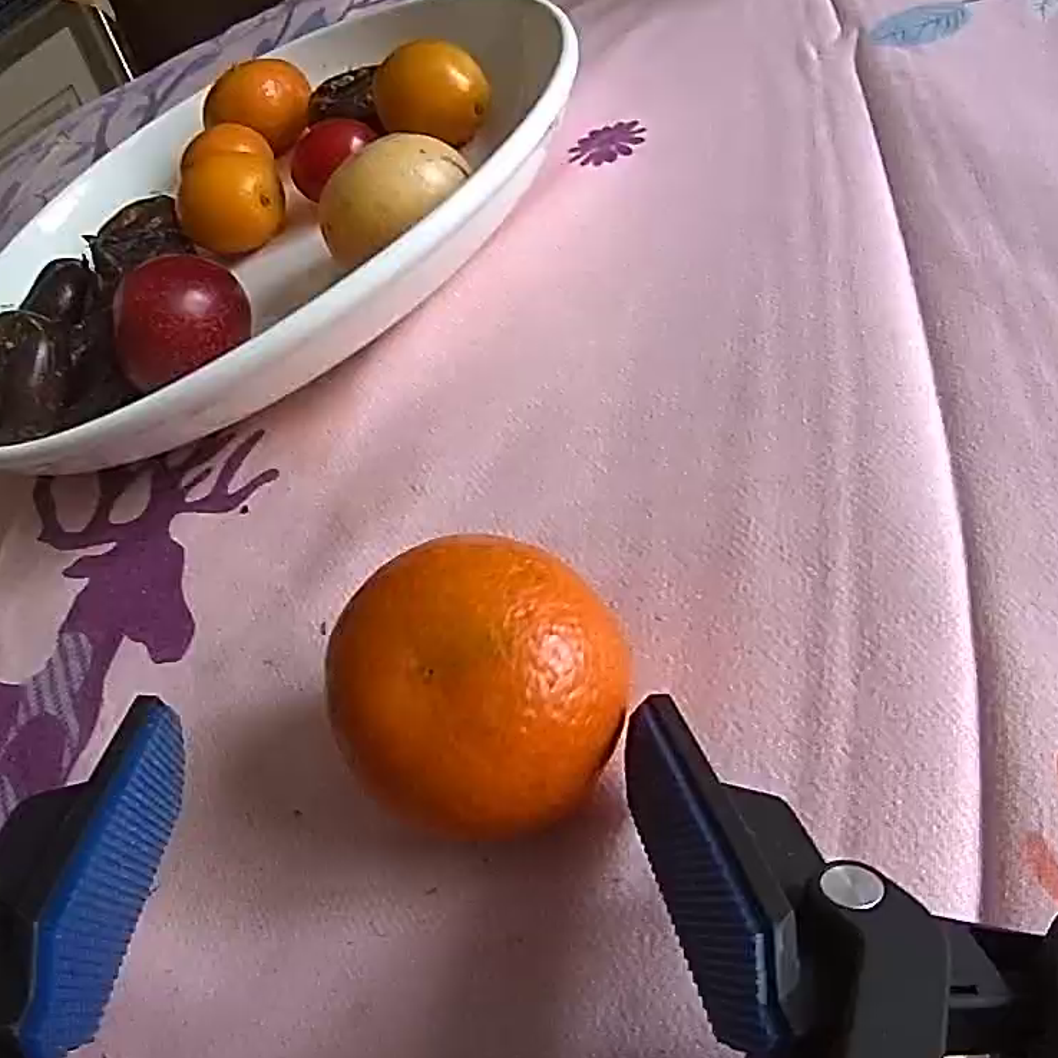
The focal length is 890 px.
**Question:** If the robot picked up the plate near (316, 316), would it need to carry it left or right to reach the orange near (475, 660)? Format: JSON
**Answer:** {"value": "right"}

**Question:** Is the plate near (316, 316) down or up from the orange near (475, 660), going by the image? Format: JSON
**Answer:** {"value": "up"}

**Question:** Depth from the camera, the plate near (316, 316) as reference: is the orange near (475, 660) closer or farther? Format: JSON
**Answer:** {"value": "closer"}

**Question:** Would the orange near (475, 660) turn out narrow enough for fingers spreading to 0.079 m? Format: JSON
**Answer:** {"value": true}

